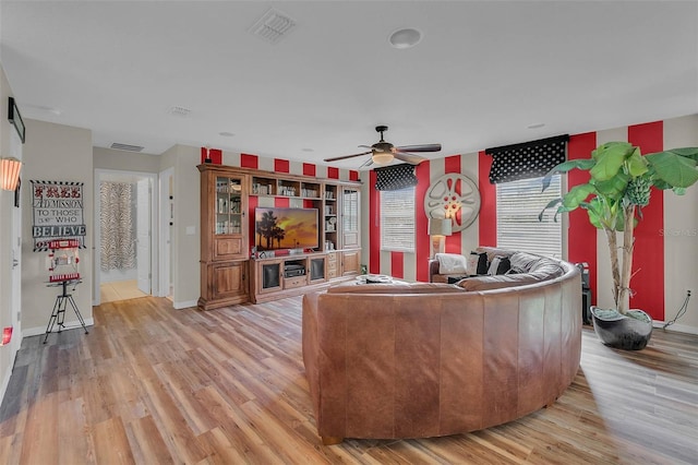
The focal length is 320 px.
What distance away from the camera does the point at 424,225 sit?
633 centimetres

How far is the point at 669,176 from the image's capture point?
107 inches

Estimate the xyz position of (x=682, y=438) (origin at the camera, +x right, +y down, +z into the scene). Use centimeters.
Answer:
(205, 127, 195)

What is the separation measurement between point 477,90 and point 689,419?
2.94m

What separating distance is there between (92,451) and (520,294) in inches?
107

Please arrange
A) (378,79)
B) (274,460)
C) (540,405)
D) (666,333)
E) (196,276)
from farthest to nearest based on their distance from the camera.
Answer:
(196,276), (666,333), (378,79), (540,405), (274,460)

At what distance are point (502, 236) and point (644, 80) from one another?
2874 millimetres

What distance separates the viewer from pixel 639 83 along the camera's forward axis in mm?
2850

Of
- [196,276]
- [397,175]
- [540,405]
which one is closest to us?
[540,405]

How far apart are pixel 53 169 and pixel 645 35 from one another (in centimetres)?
587

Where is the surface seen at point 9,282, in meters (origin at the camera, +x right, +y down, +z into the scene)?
(-2.92, 0.43, 2.73)

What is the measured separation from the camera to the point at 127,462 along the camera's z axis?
69.7 inches

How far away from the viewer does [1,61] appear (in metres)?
2.41

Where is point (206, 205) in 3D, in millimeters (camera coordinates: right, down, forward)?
(-2241, -421, 4992)

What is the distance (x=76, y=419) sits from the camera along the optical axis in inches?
85.0

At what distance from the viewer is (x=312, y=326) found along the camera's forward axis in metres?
2.17

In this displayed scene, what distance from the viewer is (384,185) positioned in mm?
6938

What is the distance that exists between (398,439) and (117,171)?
567 cm

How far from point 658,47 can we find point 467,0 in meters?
1.61

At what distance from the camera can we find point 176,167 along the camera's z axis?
16.2 ft

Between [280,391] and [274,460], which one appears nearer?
[274,460]

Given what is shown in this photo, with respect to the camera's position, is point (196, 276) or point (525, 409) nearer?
point (525, 409)

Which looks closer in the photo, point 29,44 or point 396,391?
point 396,391
